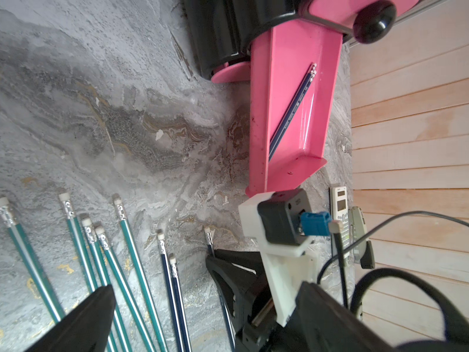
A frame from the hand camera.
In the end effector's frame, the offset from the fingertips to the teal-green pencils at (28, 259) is 12.5 centimeters left, 2.1 centimeters down and 3.8 centimeters forward.
